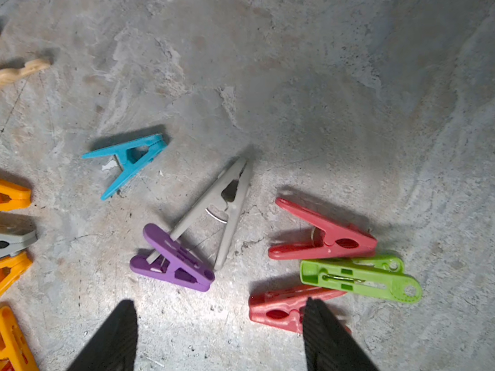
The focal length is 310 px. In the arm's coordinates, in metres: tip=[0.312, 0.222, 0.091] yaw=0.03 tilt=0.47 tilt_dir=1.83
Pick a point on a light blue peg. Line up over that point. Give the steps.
Light blue peg: pixel (129, 161)
Where the gripper would land: (227, 241)
Error right in the picture ~ -0.057 m
Error up in the picture ~ 0.040 m
Picture right, in the arm's axes = (cos(yaw), sin(yaw)) = (cos(0.03), sin(0.03)) = (1.000, 0.030)
Picture up, in the arm's axes = (-sin(yaw), cos(yaw)) = (-0.030, 1.000)
Move = error right * picture right + error up * picture up = -0.057 * (1.000, 0.030) + 0.040 * (-0.030, 1.000) = (-0.058, 0.038) m
Target = tip + move = (0.312, 0.222) + (-0.058, 0.038) = (0.254, 0.260) m
Length of the move = sqrt((-0.058)**2 + 0.038**2) = 0.069 m
Lined up already (within 0.02 m)? 0.069 >= 0.02, so no
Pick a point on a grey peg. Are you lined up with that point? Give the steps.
Grey peg: pixel (219, 203)
Where the gripper would land: (227, 241)
Error right in the picture ~ -0.004 m
Error up in the picture ~ 0.019 m
Picture right, in the arm's axes = (cos(yaw), sin(yaw)) = (cos(0.03), sin(0.03)) = (1.000, 0.030)
Picture up, in the arm's axes = (-sin(yaw), cos(yaw)) = (-0.030, 1.000)
Move = error right * picture right + error up * picture up = -0.004 * (1.000, 0.030) + 0.019 * (-0.030, 1.000) = (-0.005, 0.019) m
Target = tip + move = (0.312, 0.222) + (-0.005, 0.019) = (0.307, 0.241) m
Length of the move = sqrt((-0.005)**2 + 0.019**2) = 0.01965 m
Lined up (within 0.02 m)? 0.01965 < 0.02, so yes
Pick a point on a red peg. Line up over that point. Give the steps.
Red peg: pixel (280, 305)
Where the gripper would land: (227, 241)
Error right in the picture ~ 0.029 m
Error up in the picture ~ -0.032 m
Picture right, in the arm's axes = (cos(yaw), sin(yaw)) = (cos(0.03), sin(0.03)) = (1.000, 0.030)
Picture up, in the arm's axes = (-sin(yaw), cos(yaw)) = (-0.030, 1.000)
Move = error right * picture right + error up * picture up = 0.029 * (1.000, 0.030) + (-0.032) * (-0.030, 1.000) = (0.030, -0.031) m
Target = tip + move = (0.312, 0.222) + (0.030, -0.031) = (0.342, 0.191) m
Length of the move = sqrt(0.030**2 + (-0.031)**2) = 0.043 m
Lined up already (within 0.02 m)? 0.043 >= 0.02, so no
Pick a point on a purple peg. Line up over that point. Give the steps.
Purple peg: pixel (174, 262)
Where the gripper would land: (227, 241)
Error right in the picture ~ -0.029 m
Error up in the picture ~ -0.012 m
Picture right, in the arm's axes = (cos(yaw), sin(yaw)) = (cos(0.03), sin(0.03)) = (1.000, 0.030)
Picture up, in the arm's axes = (-sin(yaw), cos(yaw)) = (-0.030, 1.000)
Move = error right * picture right + error up * picture up = -0.029 * (1.000, 0.030) + (-0.012) * (-0.030, 1.000) = (-0.029, -0.013) m
Target = tip + move = (0.312, 0.222) + (-0.029, -0.013) = (0.283, 0.209) m
Length of the move = sqrt((-0.029)**2 + (-0.013)**2) = 0.032 m
Lined up already (within 0.02 m)? 0.032 >= 0.02, so no
